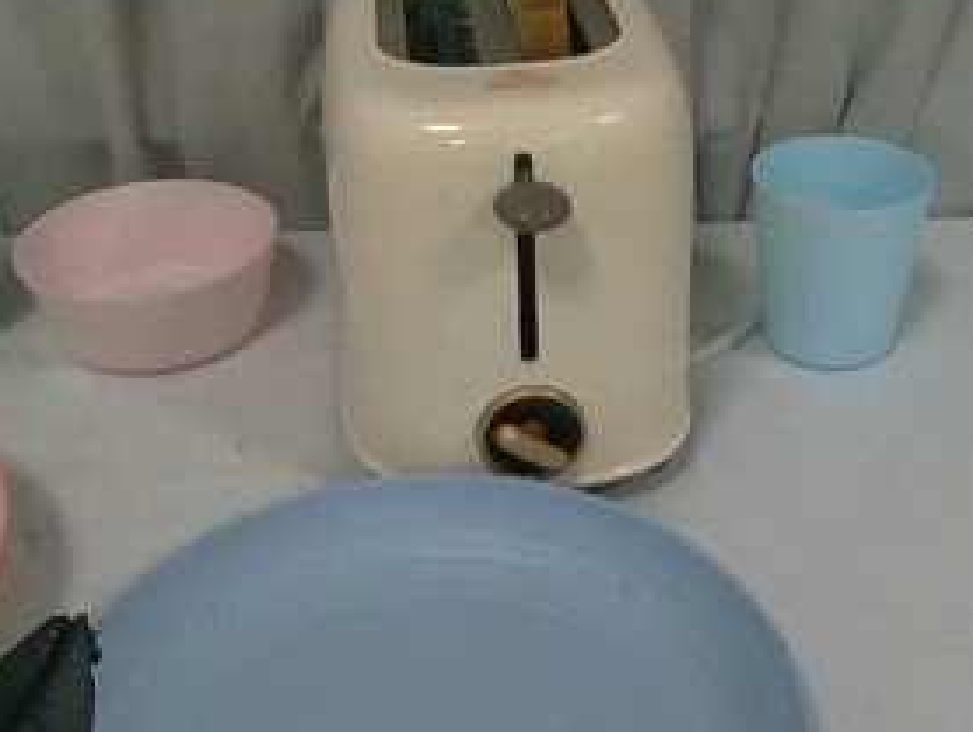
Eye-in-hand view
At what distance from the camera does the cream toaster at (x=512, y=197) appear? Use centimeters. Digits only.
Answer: 44.7
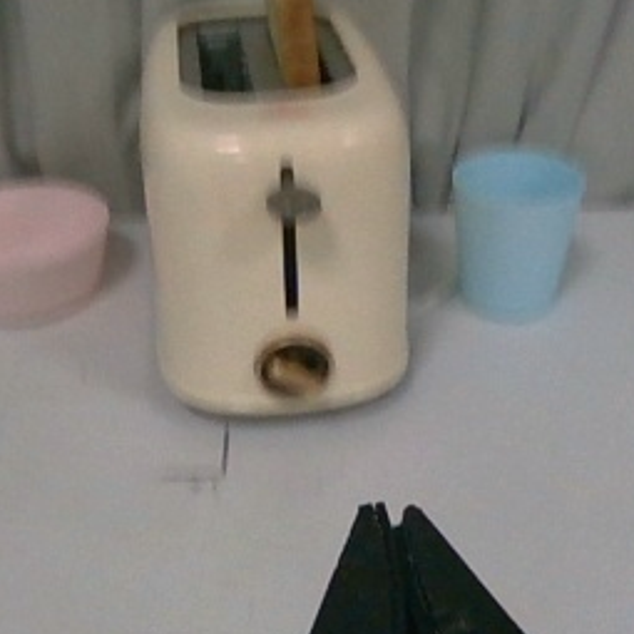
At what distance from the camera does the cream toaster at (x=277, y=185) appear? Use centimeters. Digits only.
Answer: 44.2
